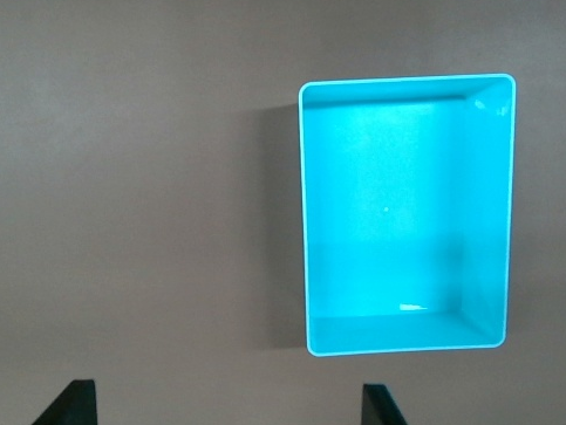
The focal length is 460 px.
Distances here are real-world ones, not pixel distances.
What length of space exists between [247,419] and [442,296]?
13.13 inches

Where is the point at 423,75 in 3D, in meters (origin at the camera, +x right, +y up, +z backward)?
(0.183, 0.179, -0.606)

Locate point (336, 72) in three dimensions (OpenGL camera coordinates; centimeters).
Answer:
(7.0, 18.3, -60.0)

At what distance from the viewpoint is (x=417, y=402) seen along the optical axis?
0.663 metres

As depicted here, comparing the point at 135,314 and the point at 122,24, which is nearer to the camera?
the point at 122,24

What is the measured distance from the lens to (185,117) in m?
0.599

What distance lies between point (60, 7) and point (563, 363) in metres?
0.850

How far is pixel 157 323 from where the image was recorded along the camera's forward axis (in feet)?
2.076

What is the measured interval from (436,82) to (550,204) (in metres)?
0.264

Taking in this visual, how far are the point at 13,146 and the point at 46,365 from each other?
31.5 centimetres

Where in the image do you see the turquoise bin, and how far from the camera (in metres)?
(404, 214), 0.625 metres

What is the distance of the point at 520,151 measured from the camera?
62.4 cm

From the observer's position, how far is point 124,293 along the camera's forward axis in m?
0.625

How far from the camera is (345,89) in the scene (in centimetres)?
52.8

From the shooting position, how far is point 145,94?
1.946 ft

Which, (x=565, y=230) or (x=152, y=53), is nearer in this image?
(x=152, y=53)

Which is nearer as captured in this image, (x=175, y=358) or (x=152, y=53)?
(x=152, y=53)

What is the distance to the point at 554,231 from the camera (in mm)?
639
